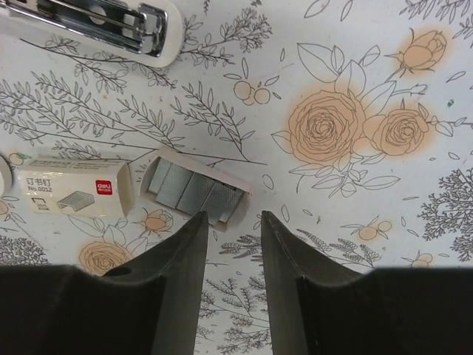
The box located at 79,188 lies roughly 85 millimeters from the fingertips.
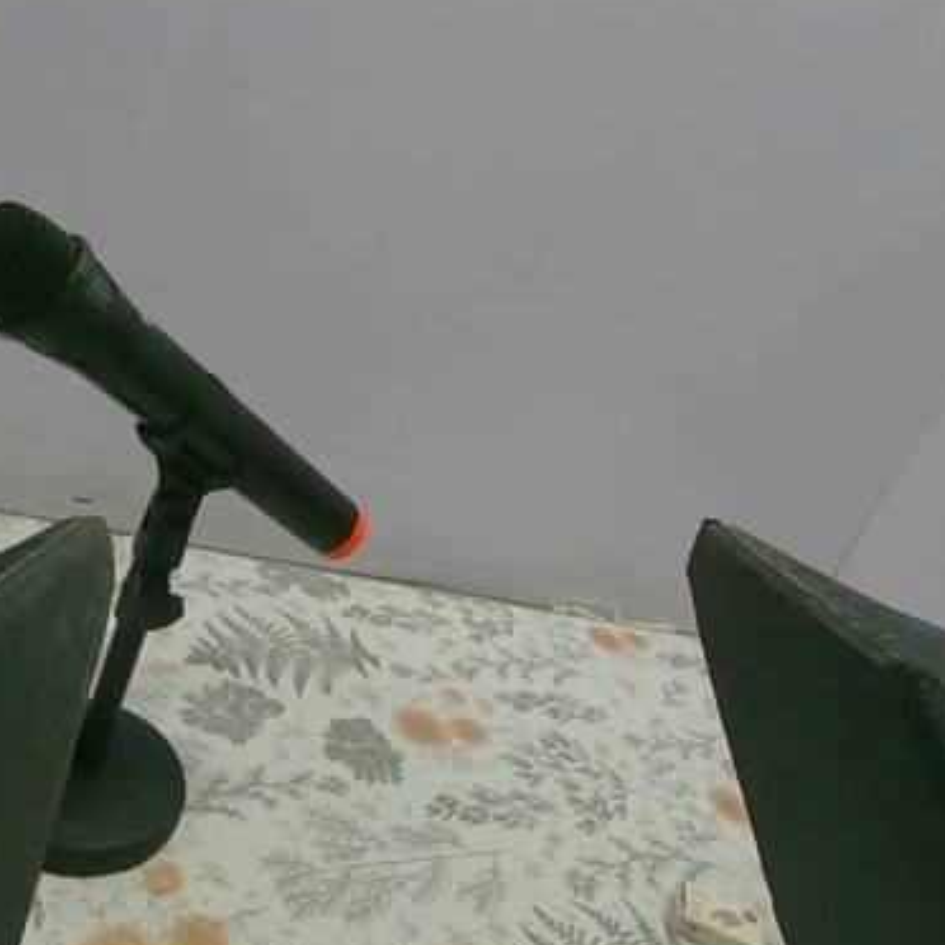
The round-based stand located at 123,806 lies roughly 434 millimeters from the fingertips.
